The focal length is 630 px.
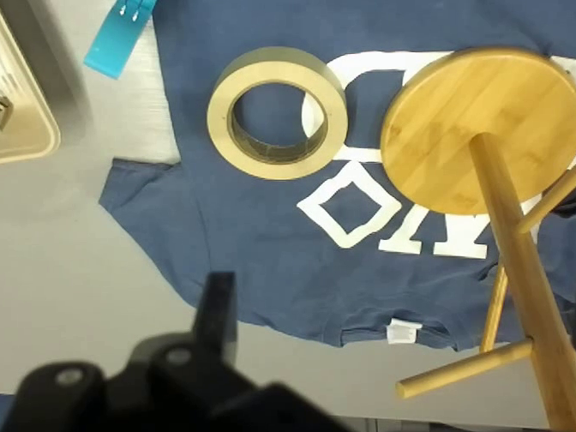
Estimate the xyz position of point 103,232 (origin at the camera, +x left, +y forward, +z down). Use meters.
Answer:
(0.189, 0.642, 0.017)

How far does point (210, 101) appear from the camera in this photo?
50.2 cm

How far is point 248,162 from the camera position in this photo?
1.775 ft

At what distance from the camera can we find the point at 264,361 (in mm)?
778

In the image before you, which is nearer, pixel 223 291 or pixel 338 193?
pixel 223 291

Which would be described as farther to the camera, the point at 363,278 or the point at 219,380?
the point at 363,278

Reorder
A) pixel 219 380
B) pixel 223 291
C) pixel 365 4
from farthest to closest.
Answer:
pixel 365 4
pixel 223 291
pixel 219 380

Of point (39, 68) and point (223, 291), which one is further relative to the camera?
point (39, 68)

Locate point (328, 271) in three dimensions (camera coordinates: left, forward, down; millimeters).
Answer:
(-42, 656, 58)

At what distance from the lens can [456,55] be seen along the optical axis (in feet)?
1.552

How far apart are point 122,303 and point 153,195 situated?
0.593 feet

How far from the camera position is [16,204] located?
620 millimetres

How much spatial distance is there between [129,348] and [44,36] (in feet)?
1.362

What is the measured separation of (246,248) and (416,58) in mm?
263

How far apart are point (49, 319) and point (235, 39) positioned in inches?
17.42

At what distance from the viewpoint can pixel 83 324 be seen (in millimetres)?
746

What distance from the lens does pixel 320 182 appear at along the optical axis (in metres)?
0.575

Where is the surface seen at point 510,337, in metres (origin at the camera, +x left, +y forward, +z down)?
(-0.237, 0.675, 0.130)

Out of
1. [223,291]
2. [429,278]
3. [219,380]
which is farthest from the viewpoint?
[429,278]

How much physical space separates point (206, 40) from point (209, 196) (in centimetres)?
16.1

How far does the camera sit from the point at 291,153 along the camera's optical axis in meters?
0.544

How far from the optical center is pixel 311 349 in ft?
2.482

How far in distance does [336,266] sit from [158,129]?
0.231 metres
